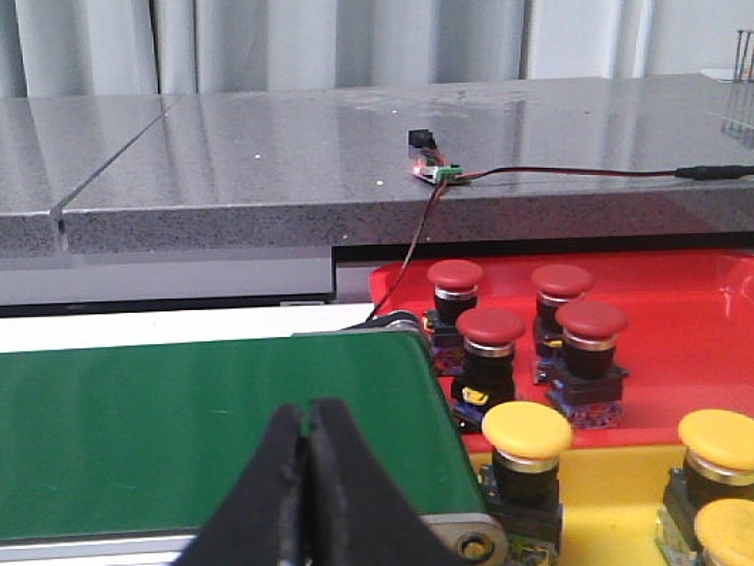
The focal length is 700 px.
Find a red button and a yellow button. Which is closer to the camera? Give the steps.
Red button: at (484, 324), depth ≈ 39.8 cm
Yellow button: at (525, 430), depth ≈ 30.8 cm
Compare the depths: 30.8 < 39.8
Answer: yellow button
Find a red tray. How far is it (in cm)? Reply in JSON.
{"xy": [693, 339], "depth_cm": 52.8}
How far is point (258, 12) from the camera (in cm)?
119.1
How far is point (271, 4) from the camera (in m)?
1.187
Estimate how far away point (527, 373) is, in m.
0.489
